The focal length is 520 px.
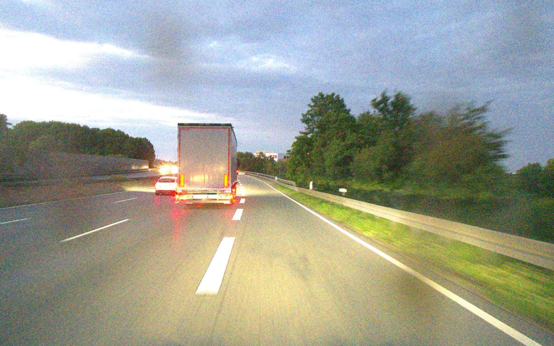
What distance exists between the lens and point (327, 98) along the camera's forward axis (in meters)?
56.5

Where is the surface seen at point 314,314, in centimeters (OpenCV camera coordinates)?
(42, 152, 584)

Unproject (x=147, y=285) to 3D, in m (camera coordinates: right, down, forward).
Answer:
(-1.84, 1.53, 7.40)

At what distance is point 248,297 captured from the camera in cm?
667

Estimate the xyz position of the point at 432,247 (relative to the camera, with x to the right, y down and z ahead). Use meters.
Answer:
(3.00, 1.37, 10.03)

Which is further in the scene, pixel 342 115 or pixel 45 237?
pixel 342 115

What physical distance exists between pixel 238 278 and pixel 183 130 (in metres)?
16.4

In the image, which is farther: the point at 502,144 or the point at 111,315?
the point at 502,144

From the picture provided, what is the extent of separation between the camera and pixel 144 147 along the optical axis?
2324 centimetres

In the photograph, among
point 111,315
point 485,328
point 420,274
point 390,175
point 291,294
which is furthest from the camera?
point 390,175

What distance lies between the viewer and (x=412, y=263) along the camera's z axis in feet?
30.7

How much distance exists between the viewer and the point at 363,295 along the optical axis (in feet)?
22.2

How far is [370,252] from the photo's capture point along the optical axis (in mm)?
10771

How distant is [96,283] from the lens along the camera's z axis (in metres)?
7.43

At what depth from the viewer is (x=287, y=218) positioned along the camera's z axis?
63.8ft

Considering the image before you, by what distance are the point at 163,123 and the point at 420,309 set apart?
1900 centimetres

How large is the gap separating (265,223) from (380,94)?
13732mm

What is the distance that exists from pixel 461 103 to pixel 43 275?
18.2 m

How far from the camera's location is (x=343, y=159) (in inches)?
1786

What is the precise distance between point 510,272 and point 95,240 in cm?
940

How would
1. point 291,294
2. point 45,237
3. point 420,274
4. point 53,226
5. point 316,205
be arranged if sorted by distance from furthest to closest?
point 316,205
point 53,226
point 45,237
point 420,274
point 291,294

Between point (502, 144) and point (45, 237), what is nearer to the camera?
point (45, 237)

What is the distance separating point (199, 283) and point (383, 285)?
264 centimetres
